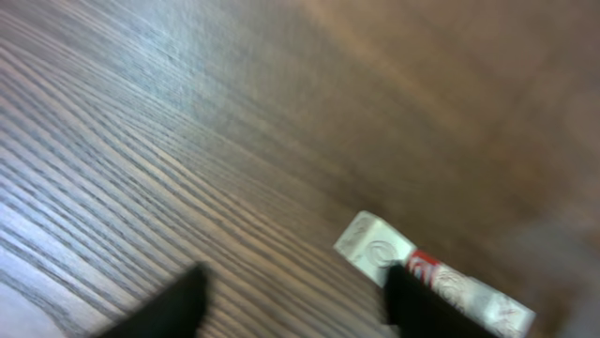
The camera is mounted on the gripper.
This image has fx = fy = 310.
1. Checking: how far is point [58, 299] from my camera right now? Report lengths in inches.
6.9 inches
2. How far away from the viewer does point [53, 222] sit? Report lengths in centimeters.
17.5 centimeters
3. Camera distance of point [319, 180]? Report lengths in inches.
7.8 inches
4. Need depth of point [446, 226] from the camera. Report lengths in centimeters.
21.3 centimeters
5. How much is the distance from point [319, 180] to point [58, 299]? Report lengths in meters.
0.170 meters
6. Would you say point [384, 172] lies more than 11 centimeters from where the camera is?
Yes
